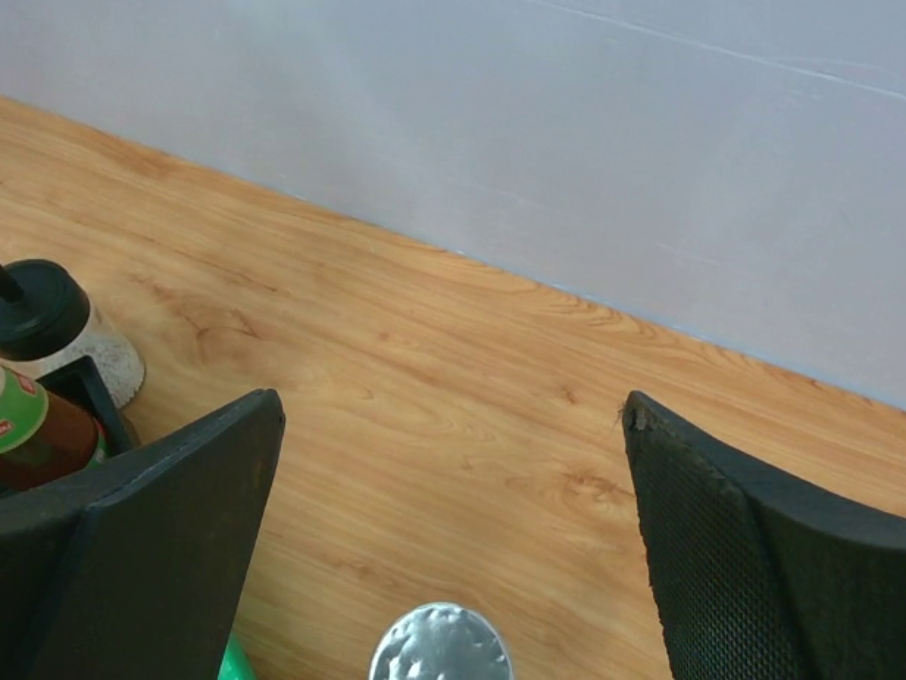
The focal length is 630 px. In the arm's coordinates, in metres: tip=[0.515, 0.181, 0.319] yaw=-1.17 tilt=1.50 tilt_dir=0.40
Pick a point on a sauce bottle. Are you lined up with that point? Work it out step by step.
Sauce bottle: at (33, 436)
Spot straight below the gripper: (442, 637)
Gap right in the picture ≈ -0.205 m
Gap up in the picture ≈ 0.066 m
Picture right, in the arm's axes = (cos(yaw), sin(yaw)) = (cos(-1.17), sin(-1.17)) = (0.390, -0.921)
Picture up, in the arm's axes = (-sin(yaw), cos(yaw)) = (0.921, 0.390)
Move = gap right · picture right + gap up · picture up = -0.205 · (0.390, -0.921) + 0.066 · (0.921, 0.390) = (-0.019, 0.215) m
New position = tip + move = (0.515, 0.181) + (-0.019, 0.215) = (0.496, 0.396) m
Length of the move = √((-0.019)² + 0.215²) = 0.216 m
Lined up (within 0.02 m)? 0.216 ≥ 0.02, so no
